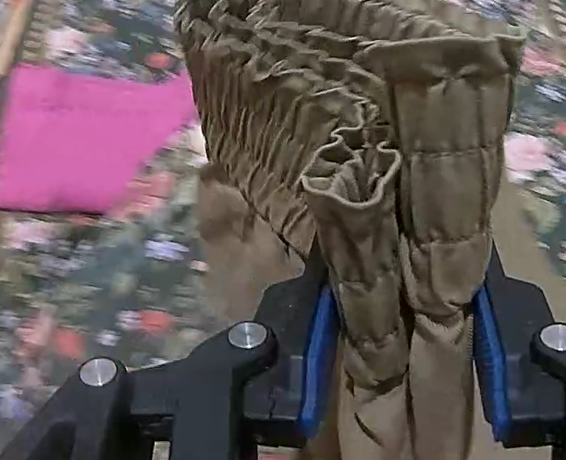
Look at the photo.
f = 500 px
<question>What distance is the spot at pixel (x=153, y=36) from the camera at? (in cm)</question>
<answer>Around 59.3 centimetres.</answer>
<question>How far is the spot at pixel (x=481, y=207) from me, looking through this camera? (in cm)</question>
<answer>Around 8.1 centimetres.</answer>
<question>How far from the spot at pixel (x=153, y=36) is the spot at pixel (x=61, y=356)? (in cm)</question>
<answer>Around 43.6 centimetres.</answer>
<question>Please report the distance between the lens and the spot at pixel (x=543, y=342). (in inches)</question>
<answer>Around 2.9 inches.</answer>
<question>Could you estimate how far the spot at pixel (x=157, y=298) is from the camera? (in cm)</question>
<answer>Around 32.3 centimetres.</answer>
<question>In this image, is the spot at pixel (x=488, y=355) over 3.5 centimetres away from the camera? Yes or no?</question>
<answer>Yes.</answer>
